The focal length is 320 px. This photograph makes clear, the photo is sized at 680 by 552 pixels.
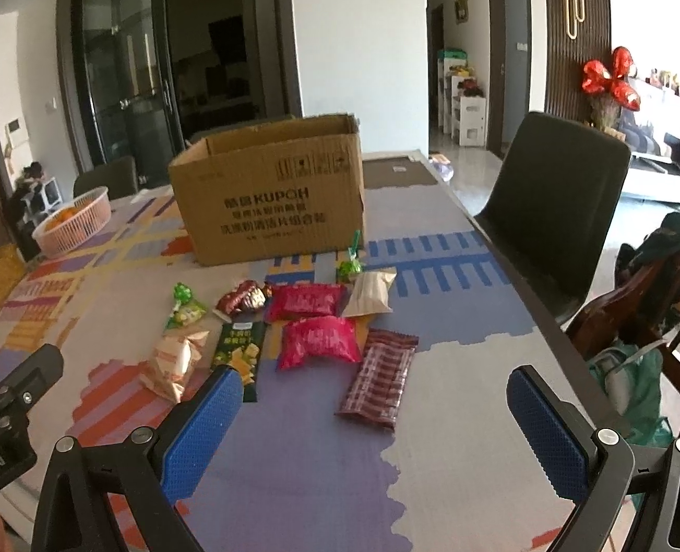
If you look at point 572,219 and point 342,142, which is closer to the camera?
point 342,142

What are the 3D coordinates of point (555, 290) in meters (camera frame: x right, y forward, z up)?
(0.485, 0.611, -0.035)

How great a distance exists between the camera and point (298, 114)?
1.360 meters

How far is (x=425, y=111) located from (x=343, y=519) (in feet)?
5.080

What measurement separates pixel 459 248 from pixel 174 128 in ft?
5.649

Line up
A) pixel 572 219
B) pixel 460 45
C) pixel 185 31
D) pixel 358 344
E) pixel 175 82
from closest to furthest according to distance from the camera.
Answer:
pixel 358 344 → pixel 572 219 → pixel 175 82 → pixel 185 31 → pixel 460 45

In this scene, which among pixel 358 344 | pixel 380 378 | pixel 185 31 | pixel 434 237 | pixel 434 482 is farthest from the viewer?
pixel 185 31

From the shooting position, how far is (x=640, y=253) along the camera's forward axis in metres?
0.331

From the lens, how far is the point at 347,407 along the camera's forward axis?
0.226 metres

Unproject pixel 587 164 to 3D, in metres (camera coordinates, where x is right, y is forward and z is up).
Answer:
(0.516, 0.500, 0.239)

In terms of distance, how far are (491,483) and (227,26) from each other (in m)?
3.925

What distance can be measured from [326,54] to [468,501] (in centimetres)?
153.6

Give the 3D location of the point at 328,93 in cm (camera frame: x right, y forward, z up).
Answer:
(-7.1, 130.3, 82.8)

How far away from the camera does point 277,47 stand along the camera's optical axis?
49.84 inches

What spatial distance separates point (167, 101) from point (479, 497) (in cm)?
193.6

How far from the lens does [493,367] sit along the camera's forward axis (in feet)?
0.788

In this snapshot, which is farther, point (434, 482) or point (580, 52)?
point (580, 52)

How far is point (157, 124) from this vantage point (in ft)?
4.878

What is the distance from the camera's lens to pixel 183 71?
283.9cm

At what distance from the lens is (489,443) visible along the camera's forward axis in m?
0.187

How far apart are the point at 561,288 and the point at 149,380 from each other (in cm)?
77.2

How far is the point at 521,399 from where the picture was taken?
8.7 cm

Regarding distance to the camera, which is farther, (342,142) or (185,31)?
(185,31)
